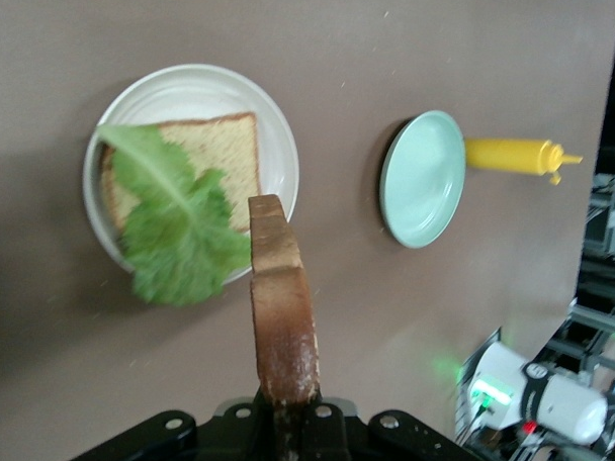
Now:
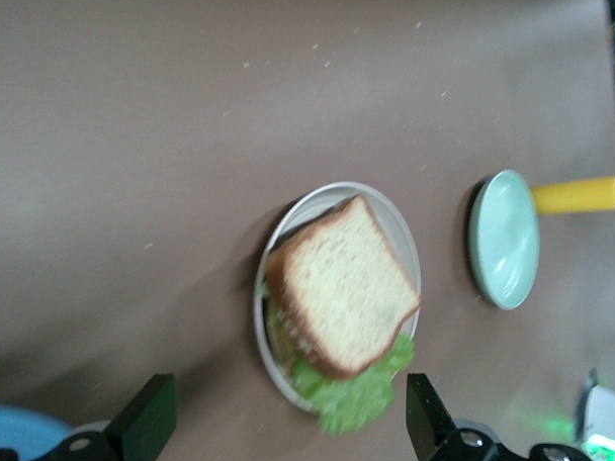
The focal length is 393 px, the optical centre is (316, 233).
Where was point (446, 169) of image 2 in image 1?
[372, 94]
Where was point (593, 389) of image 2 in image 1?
[493, 343]
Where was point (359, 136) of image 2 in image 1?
[268, 34]
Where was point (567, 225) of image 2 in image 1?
[510, 188]
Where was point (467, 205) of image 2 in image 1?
[390, 136]
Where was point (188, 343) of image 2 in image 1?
[30, 188]
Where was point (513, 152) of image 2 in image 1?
[462, 97]
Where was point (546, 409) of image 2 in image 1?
[438, 349]
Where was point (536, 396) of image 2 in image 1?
[429, 335]
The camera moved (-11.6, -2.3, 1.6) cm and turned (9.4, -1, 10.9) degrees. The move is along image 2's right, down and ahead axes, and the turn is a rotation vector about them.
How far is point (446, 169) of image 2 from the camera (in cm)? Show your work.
In image 1: (372, 94)
Lens distortion: small
Corrected for the turn = (372, 94) rotated by (-9.4, 1, -10.9) degrees = (356, 154)
Shift in x = 356 − 446 = -90 px
Pixels from centre = 356 − 316 = 40 px
Depth = (focal length × move right − pixels from centre × move ahead) ÷ shift = (393 × (-11.6) − 40 × 1.6) ÷ (-90) = (-4558.8 − 64) ÷ (-90) = -4622.8 ÷ (-90) = 51.4 cm
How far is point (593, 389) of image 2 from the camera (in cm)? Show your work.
In image 1: (493, 343)
Lens distortion: small
Corrected for the turn = (493, 343) rotated by (-9.4, 1, -10.9) degrees = (537, 378)
Shift in x = 537 − 593 = -56 px
Pixels from centre = 537 − 316 = 221 px
Depth = (focal length × move right − pixels from centre × move ahead) ÷ shift = (393 × (-11.6) − 221 × 1.6) ÷ (-56) = (-4558.8 − 353.6) ÷ (-56) = -4912.4 ÷ (-56) = 87.7 cm
